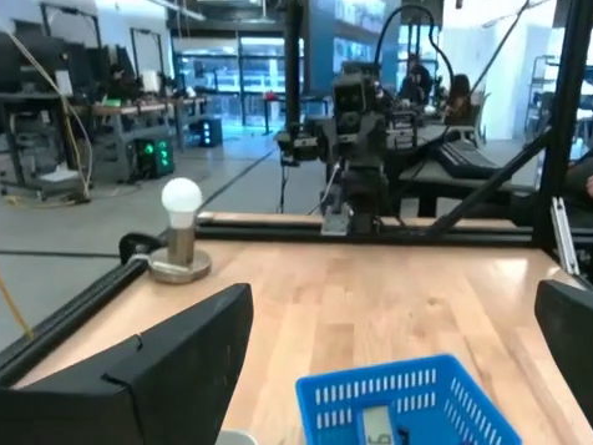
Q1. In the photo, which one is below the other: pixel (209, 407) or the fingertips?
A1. pixel (209, 407)

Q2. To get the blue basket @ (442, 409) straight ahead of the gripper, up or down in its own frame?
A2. down

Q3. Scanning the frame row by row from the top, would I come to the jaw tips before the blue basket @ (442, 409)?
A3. yes

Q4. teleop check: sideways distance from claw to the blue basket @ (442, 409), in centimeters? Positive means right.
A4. 7.3

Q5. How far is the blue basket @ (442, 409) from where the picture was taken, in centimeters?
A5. 38.6

